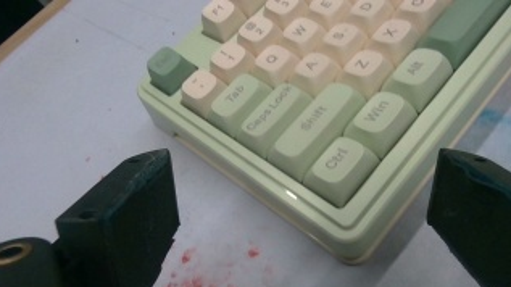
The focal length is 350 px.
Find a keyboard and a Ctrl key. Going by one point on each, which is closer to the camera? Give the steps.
Keyboard: at (316, 92), depth: about 14.1 cm
Ctrl key: at (345, 165), depth: about 11.8 cm
Compare the depths: 11.8 < 14.1
Answer: Ctrl key
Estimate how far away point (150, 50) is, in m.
0.247
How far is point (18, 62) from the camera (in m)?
0.307
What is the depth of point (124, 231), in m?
0.076
